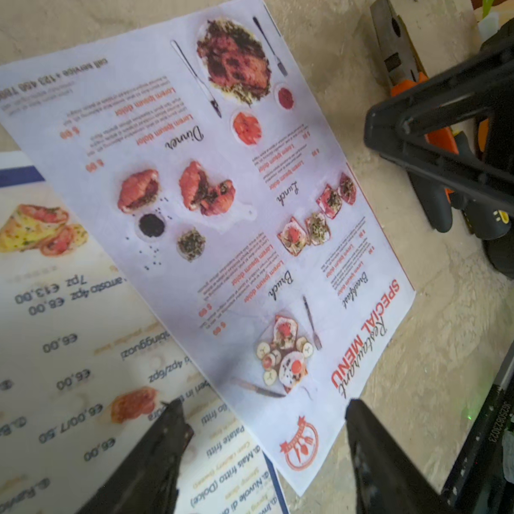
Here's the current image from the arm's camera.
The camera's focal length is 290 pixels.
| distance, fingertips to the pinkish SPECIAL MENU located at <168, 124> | 4.6 inches |
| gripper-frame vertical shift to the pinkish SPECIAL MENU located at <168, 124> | up 3.1 inches |
